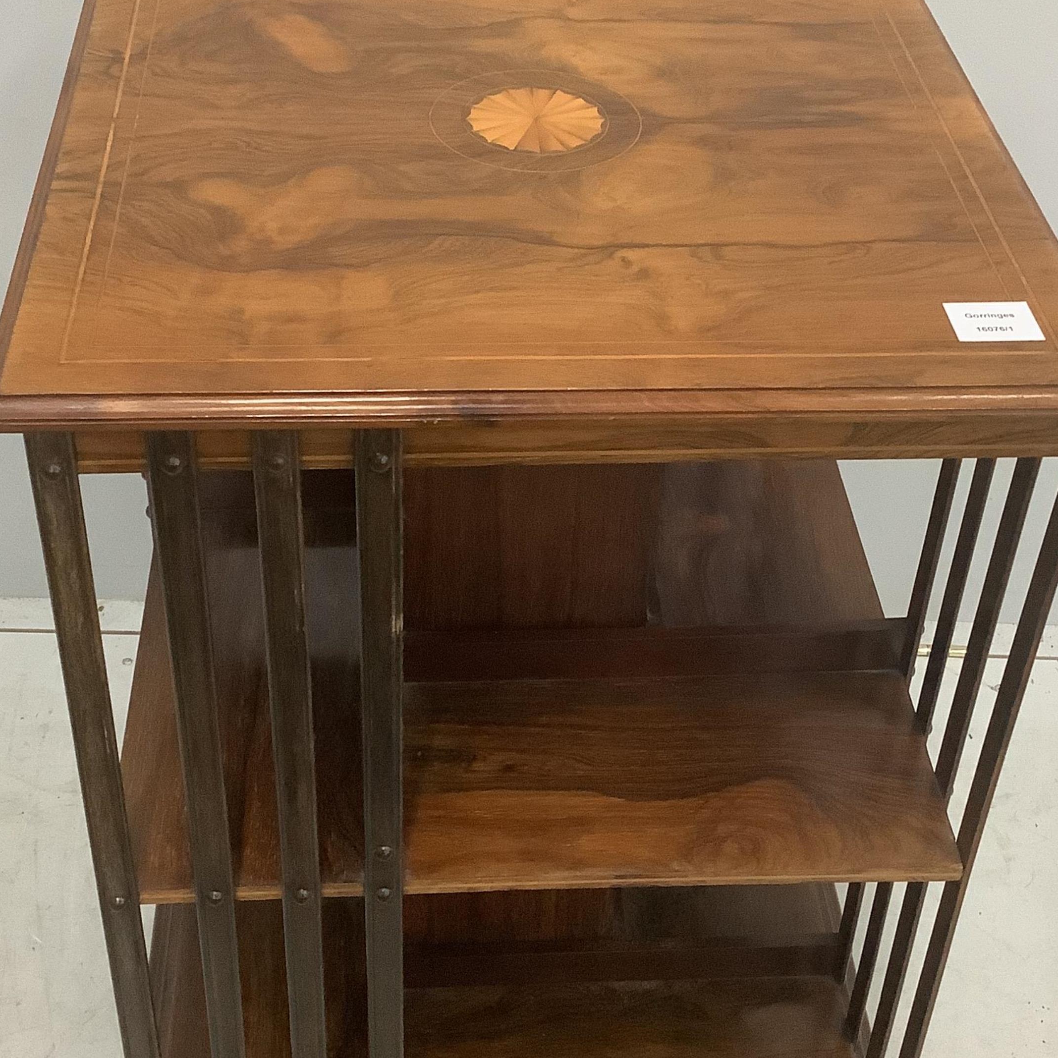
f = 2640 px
The inlaid fan medallion at pixel (537, 119) is how far from the wooden bookcase top at pixel (527, 196)? Don't use digits.
seven centimetres
Work out how far the vertical wooden slat at pixel (105, 803) is from the camera's viewpoint. Don't use digits.
one hundred thirty-three centimetres
I want to know how far the wooden shelf at pixel (580, 703) is from the camera. Don't use digits.
one hundred forty-six centimetres
So how far away from us is the wooden bookcase top in this picture? Don't use digits.
one hundred thirty-four centimetres
The wooden shelf at pixel (580, 703): how long? Don't use digits.
forty-three centimetres
